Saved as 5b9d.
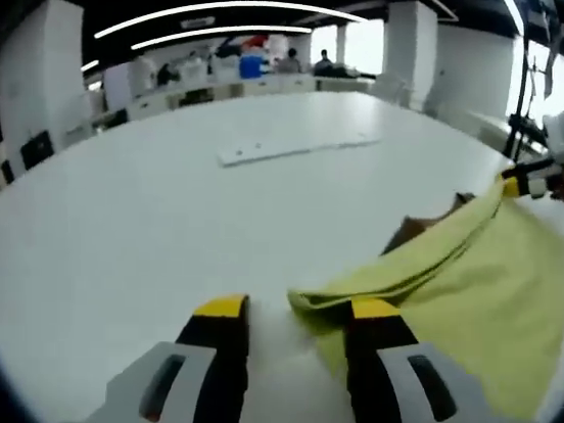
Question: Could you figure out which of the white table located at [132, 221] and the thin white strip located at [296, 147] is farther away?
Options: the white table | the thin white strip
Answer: the thin white strip

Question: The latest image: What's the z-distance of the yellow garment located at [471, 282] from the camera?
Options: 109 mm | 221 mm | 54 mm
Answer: 109 mm

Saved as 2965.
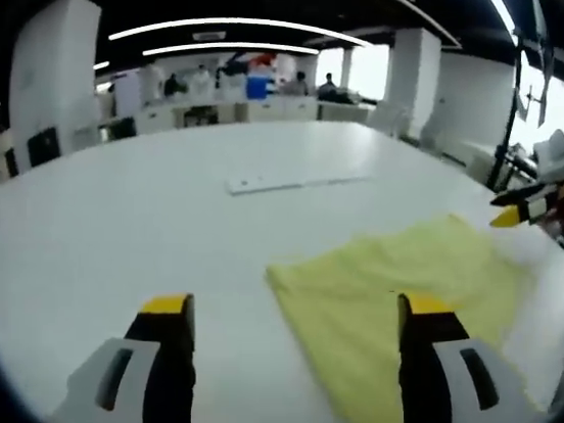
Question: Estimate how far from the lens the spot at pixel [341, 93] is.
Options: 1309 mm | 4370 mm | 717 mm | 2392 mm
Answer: 2392 mm

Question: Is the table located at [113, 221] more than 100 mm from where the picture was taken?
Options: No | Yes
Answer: Yes

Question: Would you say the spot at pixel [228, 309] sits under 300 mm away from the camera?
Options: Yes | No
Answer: Yes

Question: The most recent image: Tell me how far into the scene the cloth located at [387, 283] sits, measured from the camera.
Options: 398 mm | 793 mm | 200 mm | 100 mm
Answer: 200 mm

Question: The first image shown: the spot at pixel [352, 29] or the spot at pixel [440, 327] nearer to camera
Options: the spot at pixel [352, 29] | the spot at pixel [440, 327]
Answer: the spot at pixel [440, 327]

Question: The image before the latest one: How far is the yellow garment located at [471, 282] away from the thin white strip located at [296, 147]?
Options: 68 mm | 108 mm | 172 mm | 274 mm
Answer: 274 mm

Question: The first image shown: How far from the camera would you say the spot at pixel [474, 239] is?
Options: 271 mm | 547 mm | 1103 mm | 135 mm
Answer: 135 mm

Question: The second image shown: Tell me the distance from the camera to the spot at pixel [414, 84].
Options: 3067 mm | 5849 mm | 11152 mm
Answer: 3067 mm

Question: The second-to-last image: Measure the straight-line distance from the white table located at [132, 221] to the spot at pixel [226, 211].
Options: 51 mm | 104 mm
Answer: 104 mm

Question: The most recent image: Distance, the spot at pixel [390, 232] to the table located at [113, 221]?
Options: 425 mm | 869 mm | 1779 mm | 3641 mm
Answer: 425 mm

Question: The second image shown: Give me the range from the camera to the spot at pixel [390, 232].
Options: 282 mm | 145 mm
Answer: 282 mm

